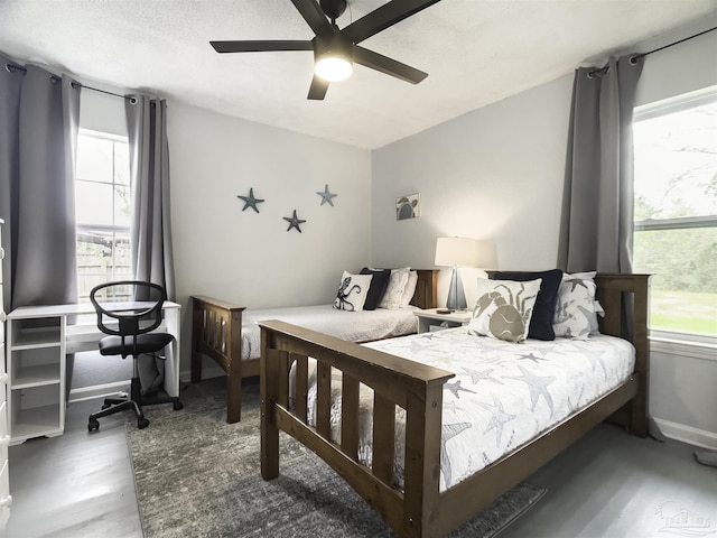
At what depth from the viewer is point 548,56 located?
2.35 meters

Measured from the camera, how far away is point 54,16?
199 centimetres

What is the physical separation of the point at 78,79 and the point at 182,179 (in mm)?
962

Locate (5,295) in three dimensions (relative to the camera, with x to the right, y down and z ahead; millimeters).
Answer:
(-2343, 175, 2355)

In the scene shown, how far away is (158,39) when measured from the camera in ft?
7.13

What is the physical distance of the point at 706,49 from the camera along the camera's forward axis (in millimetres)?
2006

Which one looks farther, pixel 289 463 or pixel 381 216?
pixel 381 216

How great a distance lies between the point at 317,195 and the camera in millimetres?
3887

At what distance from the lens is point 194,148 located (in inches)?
124

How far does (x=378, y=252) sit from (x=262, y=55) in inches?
94.9

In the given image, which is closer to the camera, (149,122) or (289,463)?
(289,463)

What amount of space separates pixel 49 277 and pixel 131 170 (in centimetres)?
97

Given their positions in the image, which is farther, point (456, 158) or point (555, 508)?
point (456, 158)

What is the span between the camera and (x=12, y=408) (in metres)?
2.08

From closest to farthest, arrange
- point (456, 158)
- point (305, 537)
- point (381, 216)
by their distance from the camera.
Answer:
point (305, 537)
point (456, 158)
point (381, 216)

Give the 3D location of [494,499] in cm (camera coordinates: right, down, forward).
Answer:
(43, 73, 113)

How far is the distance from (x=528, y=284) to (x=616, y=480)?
1.04 metres

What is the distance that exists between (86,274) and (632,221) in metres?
3.91

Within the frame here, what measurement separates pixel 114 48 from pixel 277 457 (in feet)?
8.73

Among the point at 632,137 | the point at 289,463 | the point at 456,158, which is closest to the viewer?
the point at 289,463

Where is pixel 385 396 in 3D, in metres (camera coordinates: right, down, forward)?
(0.08, 0.37, 1.03)

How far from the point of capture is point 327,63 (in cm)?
179

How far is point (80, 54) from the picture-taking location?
236 centimetres
